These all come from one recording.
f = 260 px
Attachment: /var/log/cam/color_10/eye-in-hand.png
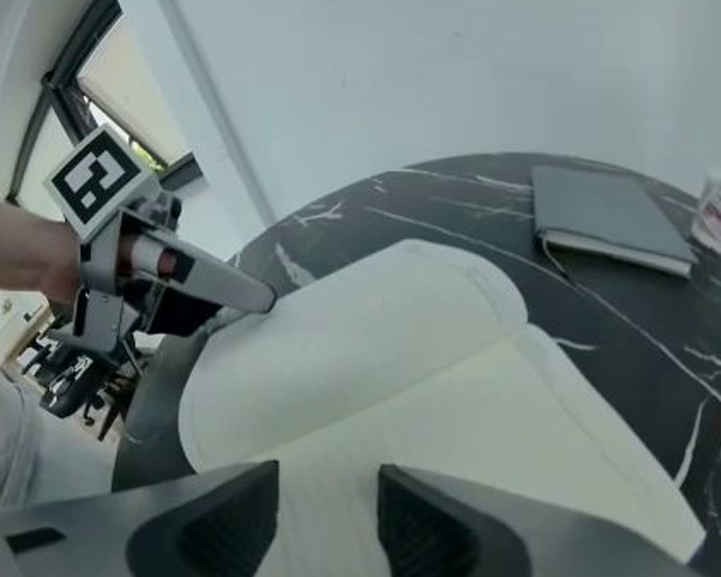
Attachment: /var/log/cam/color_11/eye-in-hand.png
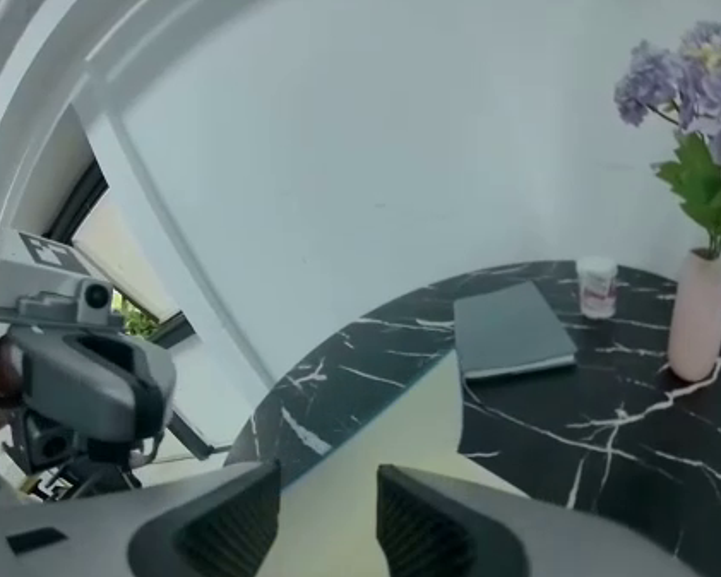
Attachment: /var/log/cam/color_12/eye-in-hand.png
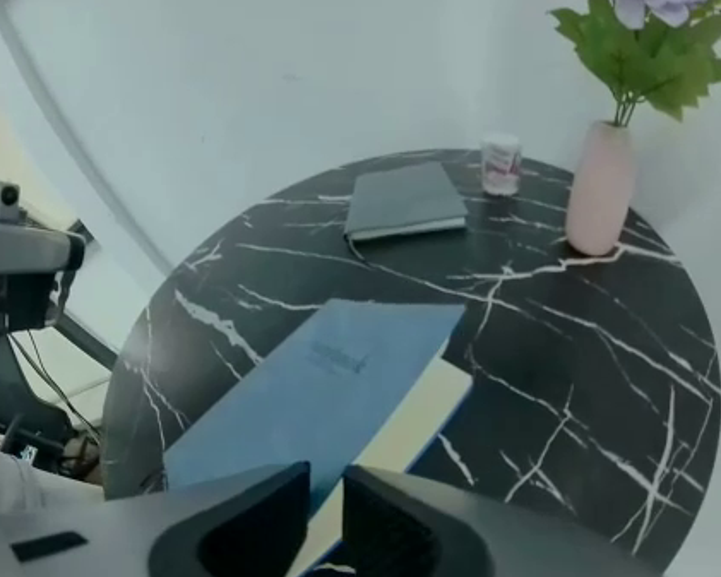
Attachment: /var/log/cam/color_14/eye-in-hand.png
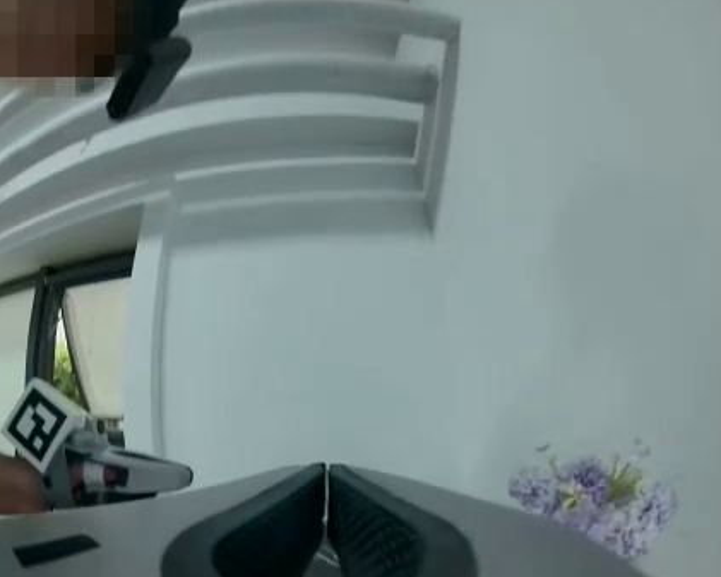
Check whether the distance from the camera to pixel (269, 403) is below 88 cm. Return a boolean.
True

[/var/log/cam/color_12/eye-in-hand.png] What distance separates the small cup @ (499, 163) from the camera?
31.7 cm

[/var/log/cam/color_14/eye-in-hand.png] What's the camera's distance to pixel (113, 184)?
83.9 cm

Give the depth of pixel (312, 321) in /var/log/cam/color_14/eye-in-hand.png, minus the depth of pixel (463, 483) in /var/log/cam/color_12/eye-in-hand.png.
64.9 cm

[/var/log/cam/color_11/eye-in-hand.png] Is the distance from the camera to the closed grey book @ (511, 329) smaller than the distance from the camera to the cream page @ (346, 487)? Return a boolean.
False

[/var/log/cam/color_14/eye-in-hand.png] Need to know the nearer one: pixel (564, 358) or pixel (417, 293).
Pixel (564, 358)

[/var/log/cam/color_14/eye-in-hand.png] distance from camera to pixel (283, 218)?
88.0 cm

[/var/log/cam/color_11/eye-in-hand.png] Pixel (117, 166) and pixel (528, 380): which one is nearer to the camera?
Pixel (528, 380)

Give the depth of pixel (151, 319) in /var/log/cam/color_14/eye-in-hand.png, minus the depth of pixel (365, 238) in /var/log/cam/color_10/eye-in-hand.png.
34.2 cm

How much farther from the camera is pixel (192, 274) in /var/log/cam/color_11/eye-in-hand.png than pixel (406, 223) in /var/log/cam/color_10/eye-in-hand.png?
35.2 cm

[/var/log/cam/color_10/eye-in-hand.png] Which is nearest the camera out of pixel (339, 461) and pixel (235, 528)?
Pixel (235, 528)

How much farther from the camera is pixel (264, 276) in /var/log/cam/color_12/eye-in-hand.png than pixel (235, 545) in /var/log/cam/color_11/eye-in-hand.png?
28.0 cm

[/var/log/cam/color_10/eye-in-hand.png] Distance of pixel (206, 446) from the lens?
12.9 cm

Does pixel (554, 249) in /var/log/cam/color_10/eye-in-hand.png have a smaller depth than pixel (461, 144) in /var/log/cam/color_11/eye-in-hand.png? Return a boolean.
True

